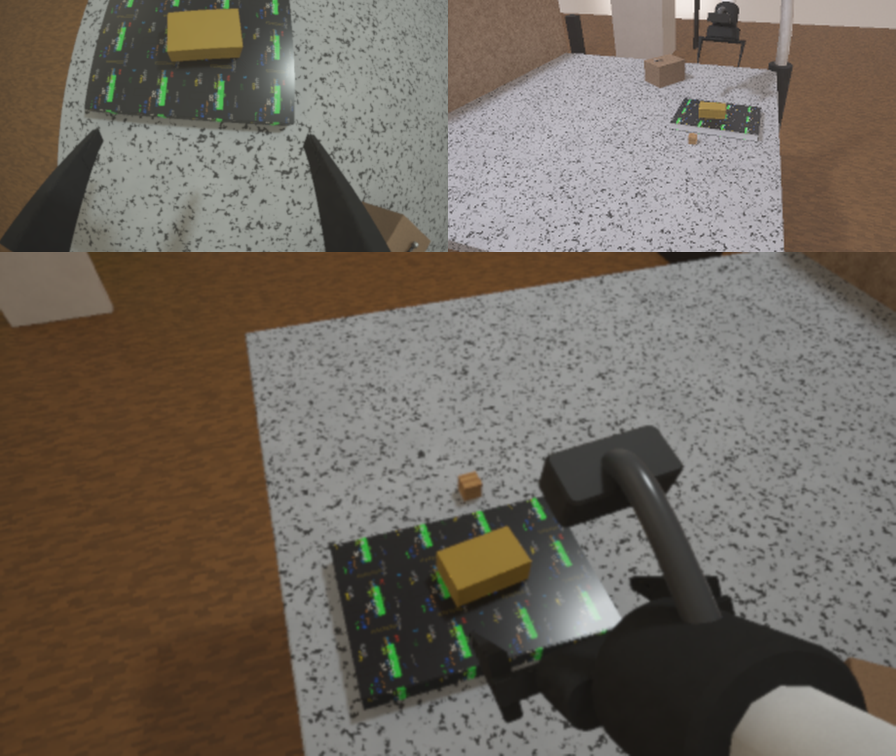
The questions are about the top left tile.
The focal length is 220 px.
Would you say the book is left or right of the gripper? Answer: Left.
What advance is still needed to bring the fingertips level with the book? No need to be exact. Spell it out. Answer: Four inches.
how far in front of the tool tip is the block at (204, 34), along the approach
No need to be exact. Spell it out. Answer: Five inches.
